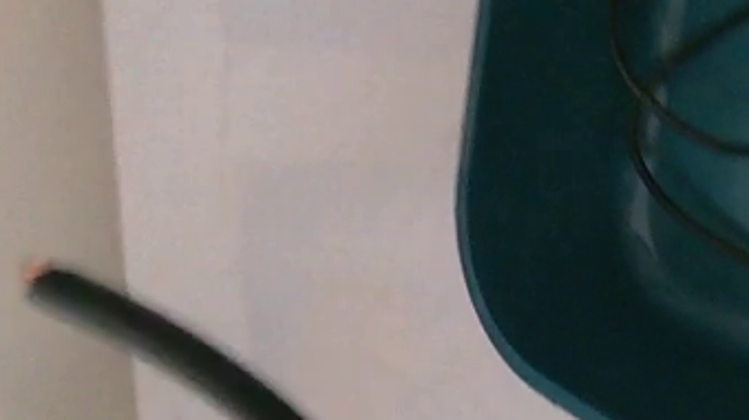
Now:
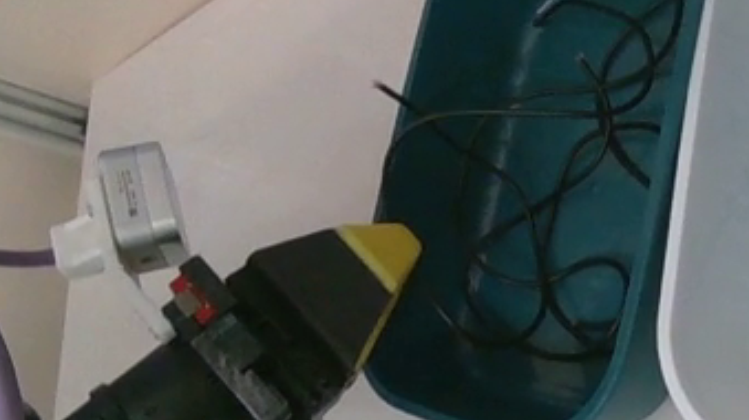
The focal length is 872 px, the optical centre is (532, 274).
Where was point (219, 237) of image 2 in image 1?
[267, 29]
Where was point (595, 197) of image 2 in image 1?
out of view
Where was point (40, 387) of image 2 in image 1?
[109, 205]
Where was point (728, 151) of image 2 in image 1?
out of view
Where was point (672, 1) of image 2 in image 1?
out of view
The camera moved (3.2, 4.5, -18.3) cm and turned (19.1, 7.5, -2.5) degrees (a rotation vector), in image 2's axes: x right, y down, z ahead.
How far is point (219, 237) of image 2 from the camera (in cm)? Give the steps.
Match in image 1: (267, 29)
Lens distortion: small
Corrected for the turn = (267, 29) rotated by (-19.1, -7.5, 2.5) degrees = (154, 308)
Disparity in y = 308 − 237 = 71 px
Pixels from centre = 308 − 274 = 34 px
Depth = (focal length × move down − pixels from centre × move ahead) / disparity = (872 × 4.5 − 34 × (-18.3)) / 71 = (3924 − (-622.2)) / 71 = 4546.2 / 71 = 64.0 cm
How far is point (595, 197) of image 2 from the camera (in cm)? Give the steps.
Match in image 1: out of view, so can't triangulate
Estimated depth ≈ 42.1 cm
